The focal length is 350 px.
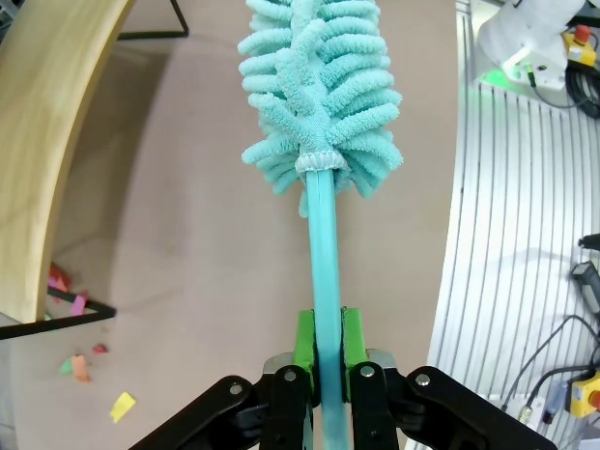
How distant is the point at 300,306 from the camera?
0.40 m

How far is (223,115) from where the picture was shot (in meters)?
0.43

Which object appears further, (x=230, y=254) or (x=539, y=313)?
(x=539, y=313)

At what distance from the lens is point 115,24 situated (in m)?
0.28

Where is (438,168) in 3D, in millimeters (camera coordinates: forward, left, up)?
(420, -175, 72)

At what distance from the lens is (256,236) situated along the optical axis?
1.346ft

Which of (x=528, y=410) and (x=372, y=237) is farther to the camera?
(x=528, y=410)

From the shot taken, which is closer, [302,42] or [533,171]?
[302,42]

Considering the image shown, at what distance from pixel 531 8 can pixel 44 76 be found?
711mm

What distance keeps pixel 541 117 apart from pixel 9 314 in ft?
2.95

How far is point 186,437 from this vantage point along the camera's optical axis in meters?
0.08

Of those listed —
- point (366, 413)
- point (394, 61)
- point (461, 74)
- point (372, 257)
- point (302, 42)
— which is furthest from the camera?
point (461, 74)

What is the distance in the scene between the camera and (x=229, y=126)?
0.43m

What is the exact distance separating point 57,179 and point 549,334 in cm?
77.5

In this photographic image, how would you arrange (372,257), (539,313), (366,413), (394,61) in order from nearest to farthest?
(366,413) → (372,257) → (394,61) → (539,313)

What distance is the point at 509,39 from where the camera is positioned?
51.4cm

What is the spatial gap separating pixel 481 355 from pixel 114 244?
599mm

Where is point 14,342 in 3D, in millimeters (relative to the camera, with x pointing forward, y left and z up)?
(391, 443, -179)

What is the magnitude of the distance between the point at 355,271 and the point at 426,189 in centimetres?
13.6

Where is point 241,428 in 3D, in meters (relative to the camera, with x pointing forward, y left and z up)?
(0.094, 0.018, -0.062)

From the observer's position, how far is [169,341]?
0.39 meters

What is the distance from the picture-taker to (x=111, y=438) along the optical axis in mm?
374

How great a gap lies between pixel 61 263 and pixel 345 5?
18.65 inches
